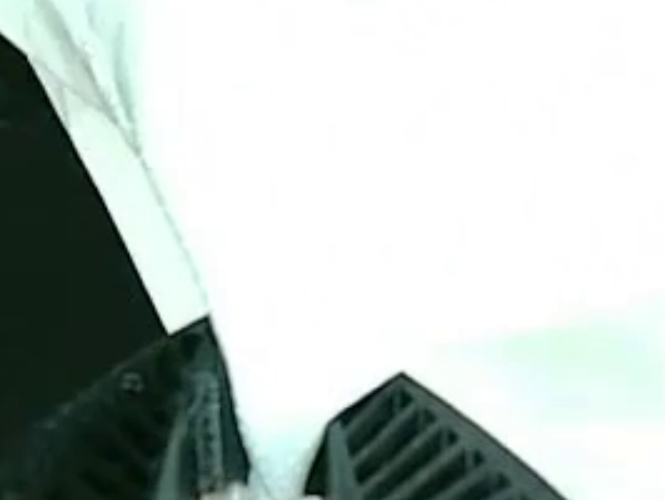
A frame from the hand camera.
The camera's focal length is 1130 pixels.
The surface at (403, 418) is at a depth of 11.3 centimeters.
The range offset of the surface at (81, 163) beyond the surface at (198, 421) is 9.1 centimeters.
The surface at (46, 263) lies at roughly 21.7 centimeters from the camera.
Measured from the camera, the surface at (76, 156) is 20.9 centimeters away.
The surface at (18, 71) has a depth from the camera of 20.4 centimeters.
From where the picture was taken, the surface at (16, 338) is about 22.3 centimeters away.
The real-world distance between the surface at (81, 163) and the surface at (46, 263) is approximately 2.1 centimeters.
